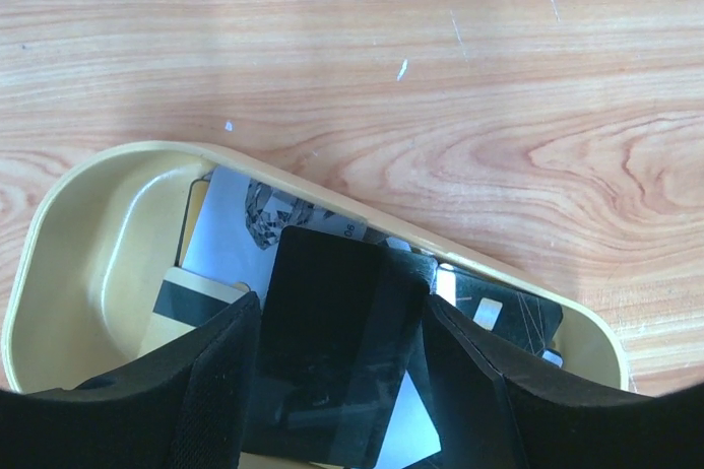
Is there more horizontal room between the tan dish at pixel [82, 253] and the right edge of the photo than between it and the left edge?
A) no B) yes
B) yes
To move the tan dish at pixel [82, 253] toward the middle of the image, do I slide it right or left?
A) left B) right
B) right
